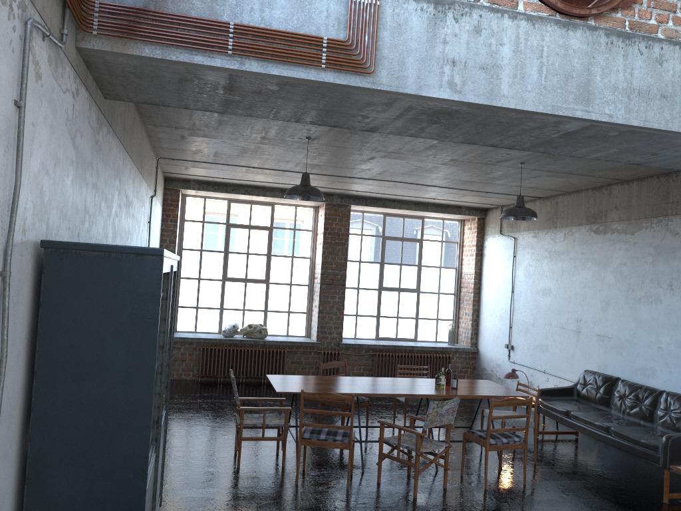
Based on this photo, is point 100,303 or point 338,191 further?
point 338,191

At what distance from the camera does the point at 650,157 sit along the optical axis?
516 centimetres

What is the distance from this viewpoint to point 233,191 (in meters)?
11.7

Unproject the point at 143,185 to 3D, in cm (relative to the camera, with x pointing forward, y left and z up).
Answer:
(768, 256, 91)

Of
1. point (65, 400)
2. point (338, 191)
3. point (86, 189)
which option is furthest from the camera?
point (338, 191)

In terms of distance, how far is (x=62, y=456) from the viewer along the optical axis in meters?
2.82

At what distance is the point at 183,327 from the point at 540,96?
386 inches

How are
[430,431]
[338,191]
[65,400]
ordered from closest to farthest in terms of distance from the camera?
[65,400] → [430,431] → [338,191]

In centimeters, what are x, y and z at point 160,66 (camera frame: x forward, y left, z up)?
(361, 110, 116)

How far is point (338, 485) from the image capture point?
625 cm

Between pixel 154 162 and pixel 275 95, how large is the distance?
5.47m

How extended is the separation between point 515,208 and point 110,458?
624 centimetres

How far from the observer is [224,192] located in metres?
11.7

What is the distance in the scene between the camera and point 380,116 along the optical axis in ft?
14.4

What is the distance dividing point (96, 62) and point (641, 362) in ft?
25.4

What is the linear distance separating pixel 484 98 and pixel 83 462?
3.21 meters

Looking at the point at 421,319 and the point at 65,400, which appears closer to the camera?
the point at 65,400

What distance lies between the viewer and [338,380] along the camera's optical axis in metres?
7.42

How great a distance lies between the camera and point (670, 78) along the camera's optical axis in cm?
430

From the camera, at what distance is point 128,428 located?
9.49ft

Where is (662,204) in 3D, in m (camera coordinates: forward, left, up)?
(8.00, -4.37, 0.69)

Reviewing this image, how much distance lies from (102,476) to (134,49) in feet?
7.68

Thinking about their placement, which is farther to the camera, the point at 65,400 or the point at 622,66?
the point at 622,66
